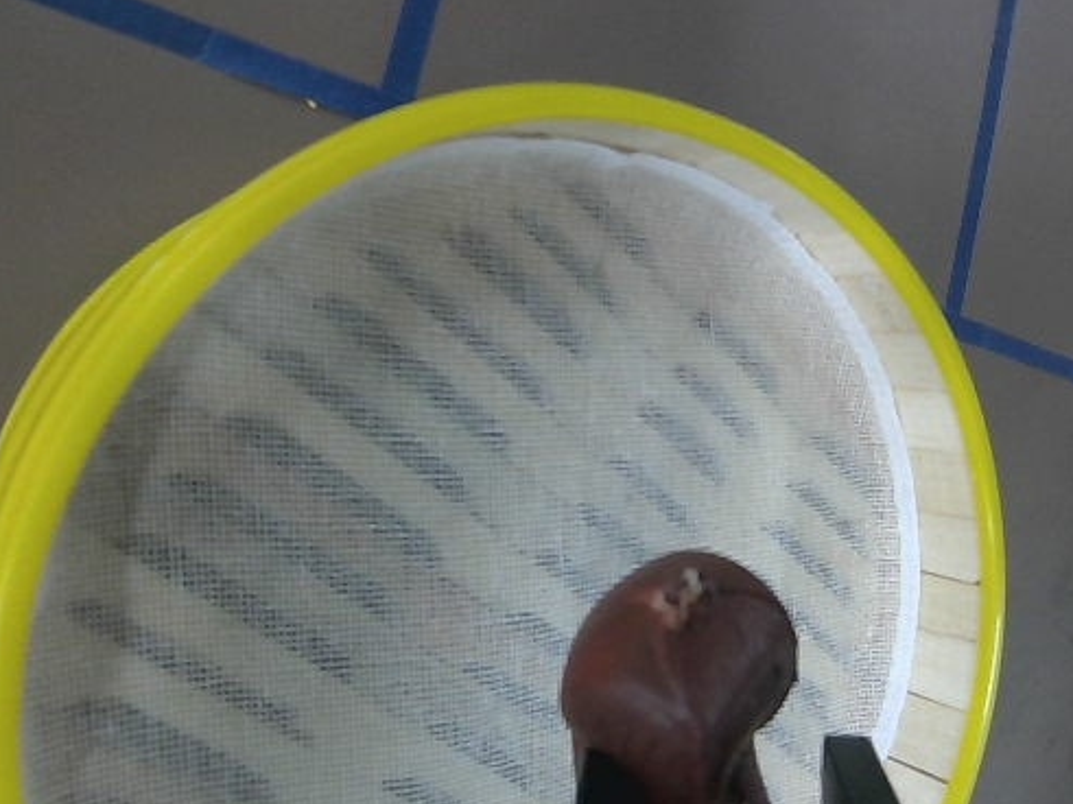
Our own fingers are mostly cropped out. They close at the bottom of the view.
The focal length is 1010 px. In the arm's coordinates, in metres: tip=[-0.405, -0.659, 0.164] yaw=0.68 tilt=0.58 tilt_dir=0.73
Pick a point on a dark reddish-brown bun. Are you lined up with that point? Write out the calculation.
Dark reddish-brown bun: pixel (678, 706)
Where the gripper would land: (728, 798)
Offset right in the image ≈ -0.018 m
Offset up in the image ≈ 0.022 m
Image right, in the arm's axes = (cos(yaw), sin(yaw)) = (cos(0.68), sin(0.68)) = (0.778, 0.629)
Image up, in the arm's axes = (-sin(yaw), cos(yaw)) = (-0.629, 0.778)
Move = offset right · image right + offset up · image up = -0.018 · (0.778, 0.629) + 0.022 · (-0.629, 0.778) = (-0.028, 0.006) m
Target = tip + move = (-0.405, -0.659) + (-0.028, 0.006) = (-0.433, -0.653) m
Length of the move = √((-0.028)² + 0.006²) = 0.029 m
Lined up (within 0.02 m)? 0.029 ≥ 0.02, so no
